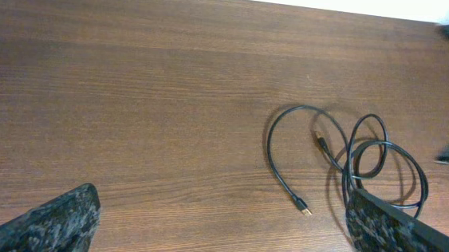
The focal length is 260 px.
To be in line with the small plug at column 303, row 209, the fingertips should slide 122 millimeters to the right.
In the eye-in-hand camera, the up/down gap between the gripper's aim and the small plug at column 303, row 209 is 259 millimeters down.
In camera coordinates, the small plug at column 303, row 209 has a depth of 419 millimeters.
